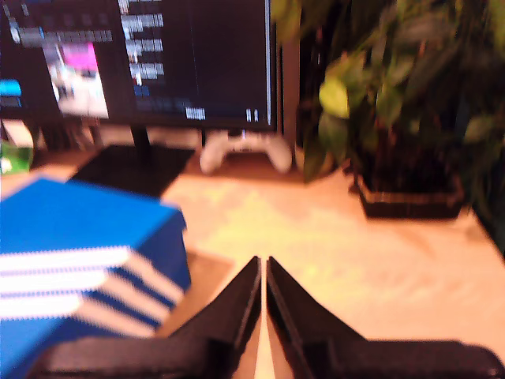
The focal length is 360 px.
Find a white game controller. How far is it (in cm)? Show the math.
Position in the image: (271, 148)
Endpoints: (199, 152), (290, 151)
Size in the image = sqrt((290 - 199)**2 + (152 - 151)**2) = 91 px
Real size ~ 15.6 cm
Depth = focal length * real size / size in the image = 360 * 15.6 / 91 = 61.7 cm
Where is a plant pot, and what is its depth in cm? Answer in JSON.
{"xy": [410, 197], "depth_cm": 45.8}
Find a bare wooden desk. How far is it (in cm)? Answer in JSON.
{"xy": [379, 261], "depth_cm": 42.5}
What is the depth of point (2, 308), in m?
0.253
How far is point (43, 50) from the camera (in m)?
0.495
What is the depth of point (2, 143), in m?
0.704
